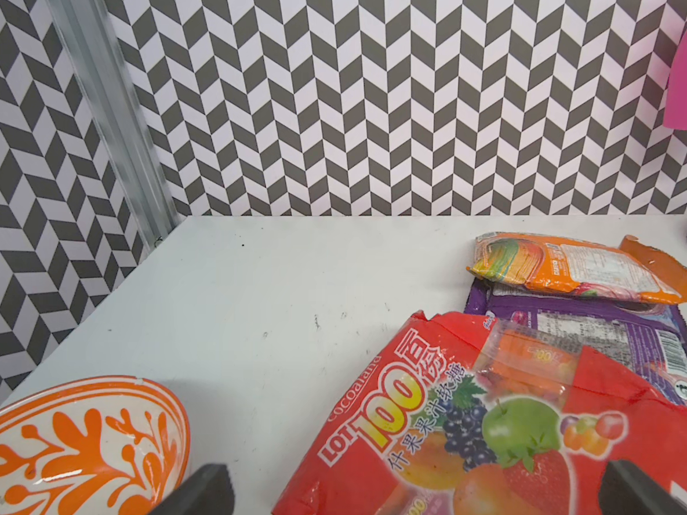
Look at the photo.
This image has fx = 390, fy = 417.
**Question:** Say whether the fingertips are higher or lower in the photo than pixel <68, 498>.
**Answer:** higher

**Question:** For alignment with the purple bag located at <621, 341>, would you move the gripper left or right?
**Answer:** right

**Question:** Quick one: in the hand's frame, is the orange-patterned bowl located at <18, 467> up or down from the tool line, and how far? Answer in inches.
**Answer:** down by 3.6

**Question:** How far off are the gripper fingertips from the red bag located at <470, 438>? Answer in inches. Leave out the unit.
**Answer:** 3.8

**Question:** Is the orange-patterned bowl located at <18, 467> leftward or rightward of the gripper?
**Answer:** left

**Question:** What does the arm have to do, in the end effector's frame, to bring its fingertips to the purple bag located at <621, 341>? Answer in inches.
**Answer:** right by 5.9, down by 3.2, forward by 5.6

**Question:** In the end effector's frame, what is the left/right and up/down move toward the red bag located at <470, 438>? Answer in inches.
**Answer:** right by 1.4, down by 2.6

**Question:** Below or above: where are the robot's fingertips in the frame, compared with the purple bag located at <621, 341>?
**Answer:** below

